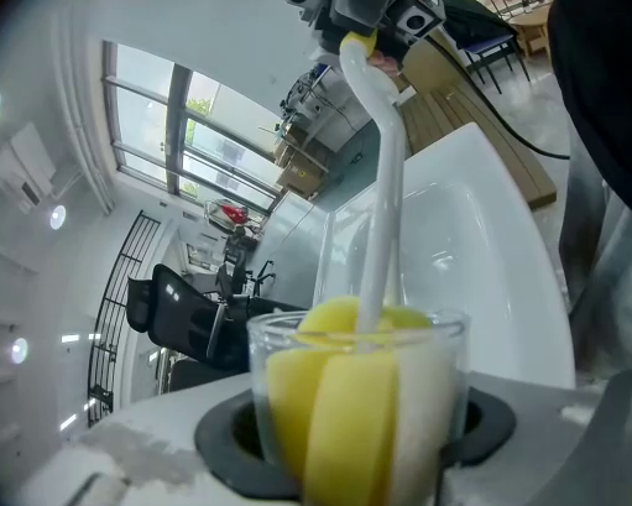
**depth of the point at (238,280)
Give it in meters.**
about 2.3 m

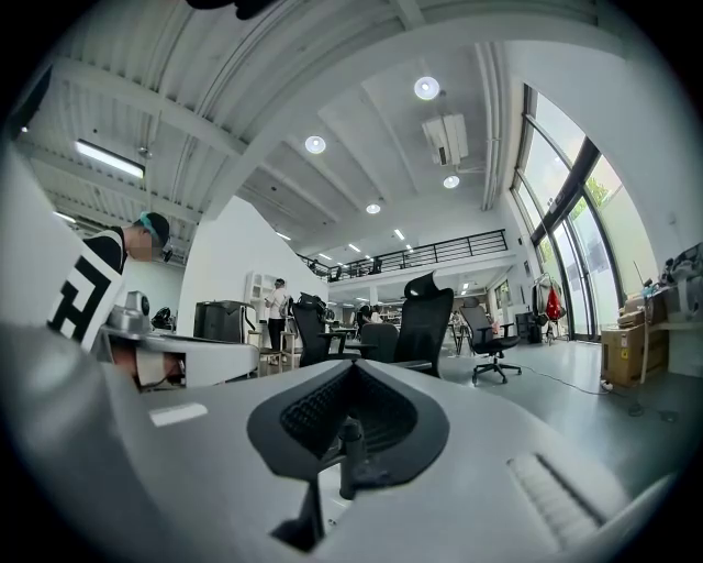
**depth of the point at (381,265)
Give it in meters.**
about 6.9 m

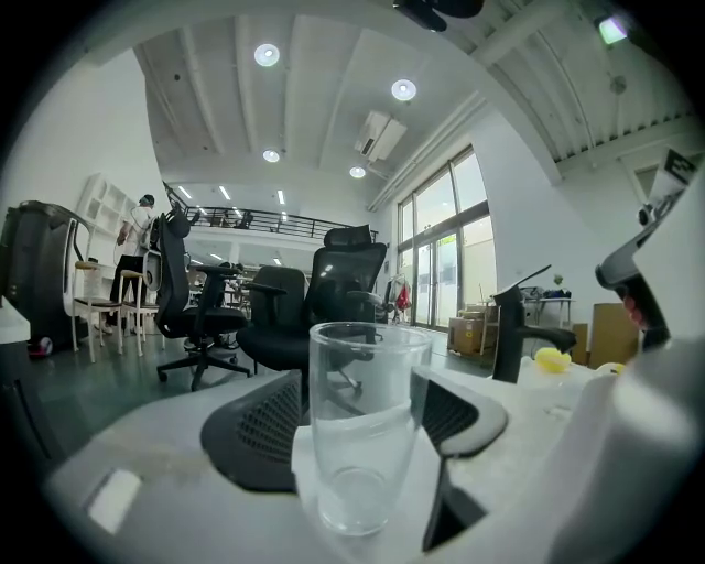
**depth of the point at (392,218)
Give it in meters.**
about 5.5 m

